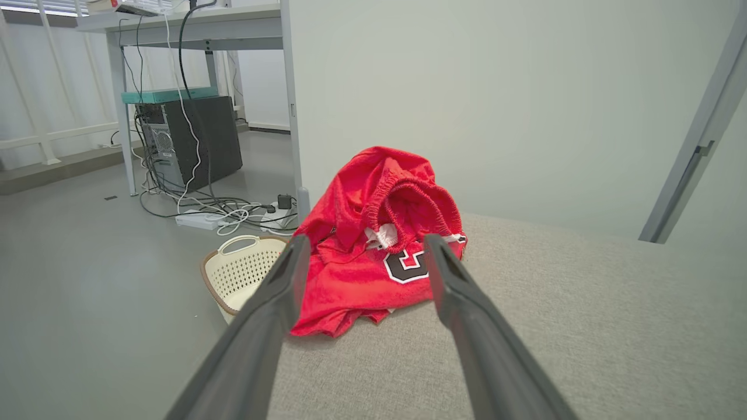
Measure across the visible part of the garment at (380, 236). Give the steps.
True size: about 20.0 cm
Opposite edges: (377, 322), (384, 148)
Size in the image = sqrt((384 - 377)^2 + (322 - 148)^2) = 174 px
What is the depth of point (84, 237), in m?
1.124
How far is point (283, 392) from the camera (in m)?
0.227
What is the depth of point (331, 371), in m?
0.240
